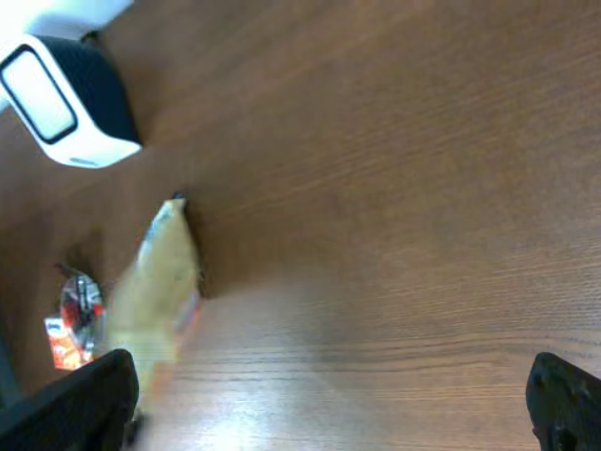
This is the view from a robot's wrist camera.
Q: Based on the wrist camera image, which vertical direction must the end effector shift to point directly at the scanner located at (65,107)?
A) down
B) up
B) up
How far ahead of the fingertips is the blurred packet located at (154,295), measured along the gripper's pointing direction?
A) 7.3 cm
B) 28.6 cm
C) 14.5 cm
B) 28.6 cm
Which way to the blurred packet located at (154,295) from the tool tip, left or right?
A) left
B) right
A) left
